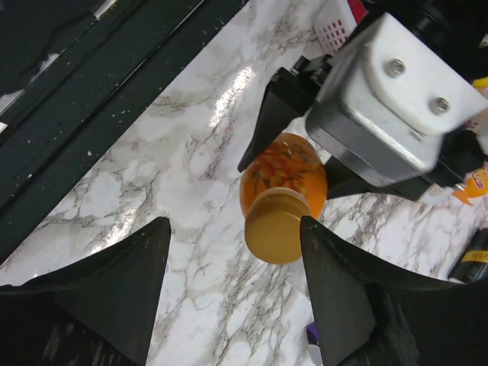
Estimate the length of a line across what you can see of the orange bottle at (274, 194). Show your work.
True size ≈ 5.9 cm
Opposite edges: (241, 179), (319, 215)
Apparent size = √((319 - 241)² + (215 - 179)²) = 86 px
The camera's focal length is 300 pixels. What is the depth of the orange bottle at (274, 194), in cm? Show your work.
Depth = focal length · true size / apparent size = 300 · 5.9 / 86 = 20.6 cm
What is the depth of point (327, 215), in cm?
48.9
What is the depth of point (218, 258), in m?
0.421
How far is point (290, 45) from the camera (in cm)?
42.2
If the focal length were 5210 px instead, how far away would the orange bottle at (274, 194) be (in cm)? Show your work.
Depth = focal length · true size / apparent size = 5210 · 5.9 / 86 = 357.4 cm
